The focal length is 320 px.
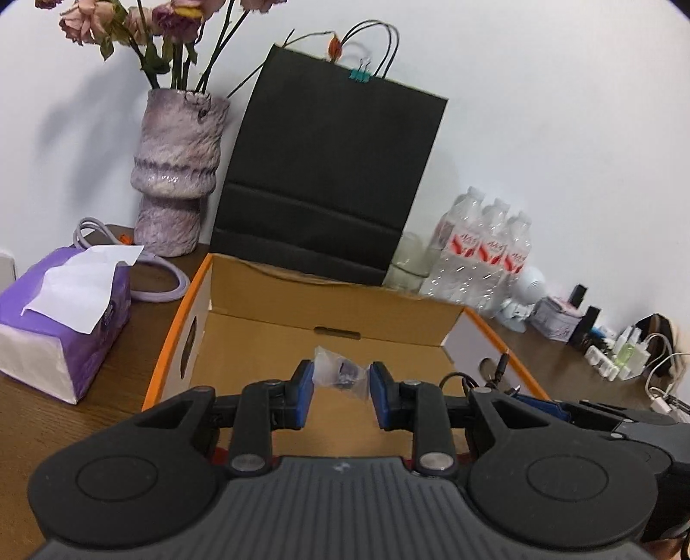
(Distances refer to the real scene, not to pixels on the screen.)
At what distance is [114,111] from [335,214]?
448 millimetres

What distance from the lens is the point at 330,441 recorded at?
0.240 meters

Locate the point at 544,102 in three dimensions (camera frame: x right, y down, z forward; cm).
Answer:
(39.6, -37.1, 46.4)

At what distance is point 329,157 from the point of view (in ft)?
1.288

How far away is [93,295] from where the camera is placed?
0.187 meters

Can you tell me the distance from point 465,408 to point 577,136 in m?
0.714

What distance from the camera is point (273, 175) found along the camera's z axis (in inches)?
15.40

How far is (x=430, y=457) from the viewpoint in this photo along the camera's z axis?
6.2 centimetres

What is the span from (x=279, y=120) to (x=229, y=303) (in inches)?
9.26

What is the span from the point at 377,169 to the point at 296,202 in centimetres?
11.5

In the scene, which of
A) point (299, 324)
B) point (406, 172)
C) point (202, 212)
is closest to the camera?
point (299, 324)

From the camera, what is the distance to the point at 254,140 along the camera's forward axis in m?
0.367

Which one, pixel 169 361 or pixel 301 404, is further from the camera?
pixel 169 361

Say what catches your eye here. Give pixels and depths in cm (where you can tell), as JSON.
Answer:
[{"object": "black paper bag", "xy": [327, 181], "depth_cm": 40.4}, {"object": "purple tissue pack", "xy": [64, 318]}, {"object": "small clear plastic bag", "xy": [339, 371]}, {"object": "orange-rimmed cardboard box", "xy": [258, 344], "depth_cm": 32.2}]

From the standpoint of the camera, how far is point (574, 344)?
628mm

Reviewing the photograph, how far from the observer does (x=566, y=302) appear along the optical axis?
0.652 metres

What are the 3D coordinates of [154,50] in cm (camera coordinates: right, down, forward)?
(-24.7, -31.4, 27.8)

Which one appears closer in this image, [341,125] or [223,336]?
[223,336]
